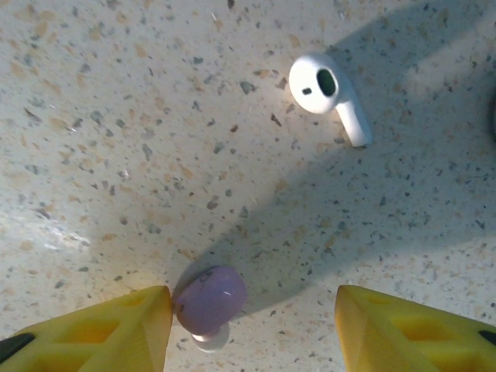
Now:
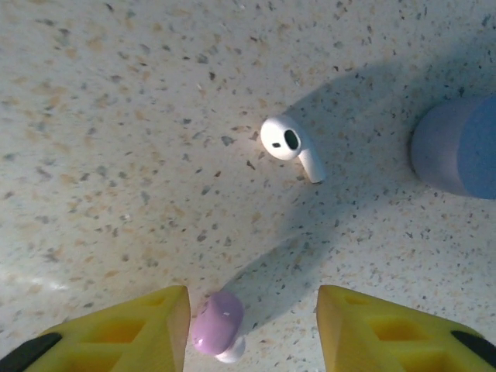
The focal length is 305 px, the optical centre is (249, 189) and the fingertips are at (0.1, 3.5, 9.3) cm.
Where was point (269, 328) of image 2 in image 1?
[289, 318]
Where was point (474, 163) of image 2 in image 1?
out of view
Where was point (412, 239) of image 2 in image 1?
[484, 231]
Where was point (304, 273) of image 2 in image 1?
[337, 258]
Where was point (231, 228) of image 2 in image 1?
[248, 196]
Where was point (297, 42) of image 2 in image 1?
out of view
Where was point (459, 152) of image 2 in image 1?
out of view
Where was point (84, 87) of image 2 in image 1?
[76, 13]
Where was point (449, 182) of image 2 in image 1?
out of view
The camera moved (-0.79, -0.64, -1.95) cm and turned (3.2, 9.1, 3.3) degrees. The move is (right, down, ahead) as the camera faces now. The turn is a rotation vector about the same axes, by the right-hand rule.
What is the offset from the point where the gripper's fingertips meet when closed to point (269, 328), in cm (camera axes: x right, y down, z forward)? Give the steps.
Same point in image 1: (289, 318)
Lens distortion: small
Without the rotation = (289, 318) rotated by (-3.2, -9.1, -3.3) degrees = (249, 336)
Shift in x = 249 − 269 = -20 px
Pixels from centre = 249 − 249 = 0 px
Depth = (focal length × move right − pixels from centre × move ahead) ÷ shift = (305 × (-0.79) − 0 × (-1.95)) ÷ (-20) = (-240.95 − 0) ÷ (-20) = -240.95 ÷ (-20) = 12.0 cm
Right of the camera = (x − centre x) × depth ÷ focal length = (269 − 249) × 12.0 ÷ 305 = 0.8 cm
Down from the camera = (y − centre y) × depth ÷ focal length = (328 − 189) × 12.0 ÷ 305 = 5.5 cm
From the fingertips = (right, down, depth) − fingertips = (0.8, 5.5, 12.0) − (0.1, 3.5, 9.3) = (0.7, 2.0, 2.7) cm
Is that point where the fingertips would close? no
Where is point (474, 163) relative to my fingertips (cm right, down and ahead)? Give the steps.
Same point in image 1: out of view, so can't triangulate
Depth ≈ 10.9 cm
Right of the camera ≈ 8.2 cm
Down from the camera ≈ -0.9 cm
From the fingertips = (right, down, depth) − fingertips = (8.2, -0.9, 10.9) − (0.1, 3.5, 9.3) = (8.1, -4.4, 1.6) cm
Is that point where the fingertips would close? no
